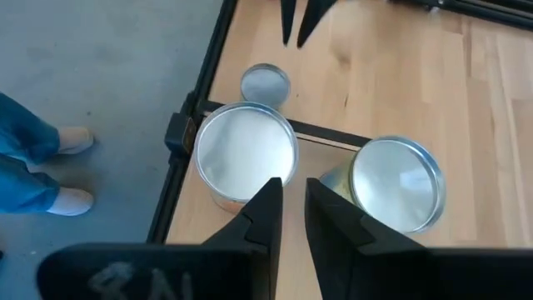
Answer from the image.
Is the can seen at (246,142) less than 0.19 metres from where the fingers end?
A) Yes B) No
A

